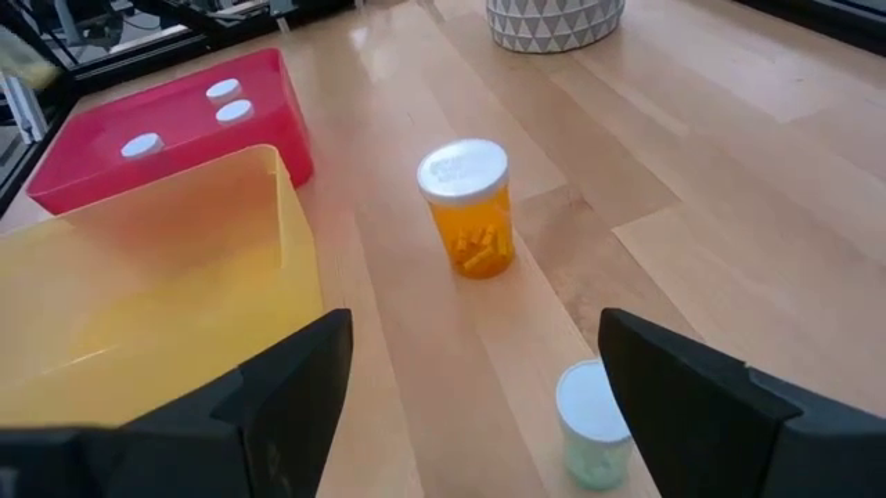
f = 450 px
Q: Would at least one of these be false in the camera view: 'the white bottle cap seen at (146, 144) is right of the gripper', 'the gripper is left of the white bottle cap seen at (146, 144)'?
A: yes
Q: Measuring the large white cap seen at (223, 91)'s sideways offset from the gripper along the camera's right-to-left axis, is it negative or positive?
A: positive
